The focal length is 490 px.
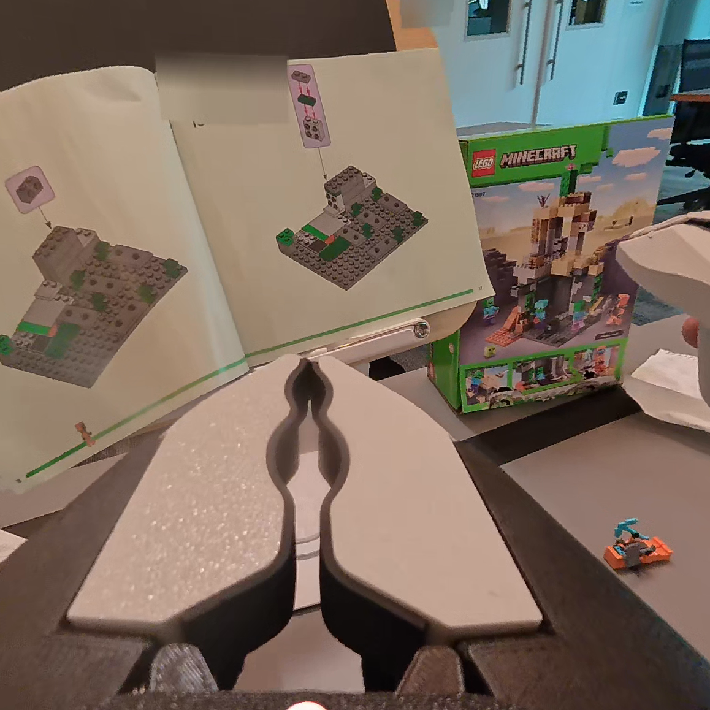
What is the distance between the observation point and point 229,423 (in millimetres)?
96

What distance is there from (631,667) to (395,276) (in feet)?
1.000

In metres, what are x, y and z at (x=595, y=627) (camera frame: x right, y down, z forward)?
(0.031, 0.035, 0.064)

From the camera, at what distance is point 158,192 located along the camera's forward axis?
10.36 inches

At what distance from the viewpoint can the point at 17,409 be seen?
246mm

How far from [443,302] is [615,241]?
0.242 meters

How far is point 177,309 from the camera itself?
0.251 m

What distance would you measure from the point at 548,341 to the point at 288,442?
48.5cm

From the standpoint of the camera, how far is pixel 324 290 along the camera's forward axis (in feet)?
1.072

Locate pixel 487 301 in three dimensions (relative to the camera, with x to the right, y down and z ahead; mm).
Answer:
(126, -49, 500)

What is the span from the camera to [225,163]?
0.990 feet

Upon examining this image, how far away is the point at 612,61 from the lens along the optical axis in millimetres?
5499

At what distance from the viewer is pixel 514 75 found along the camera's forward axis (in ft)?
16.898

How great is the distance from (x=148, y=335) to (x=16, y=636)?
0.205 metres

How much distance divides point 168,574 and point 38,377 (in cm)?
22.8

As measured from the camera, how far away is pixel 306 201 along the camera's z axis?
1.064 ft

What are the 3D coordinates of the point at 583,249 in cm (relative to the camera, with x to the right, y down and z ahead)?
(21.5, -9.7, 50.3)
